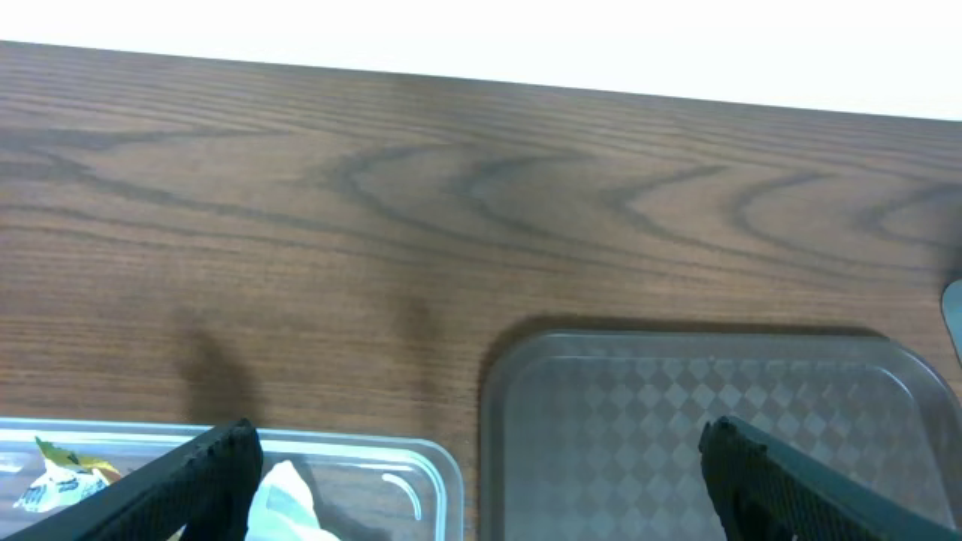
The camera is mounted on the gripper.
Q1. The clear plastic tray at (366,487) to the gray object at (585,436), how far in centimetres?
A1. 12.9 centimetres

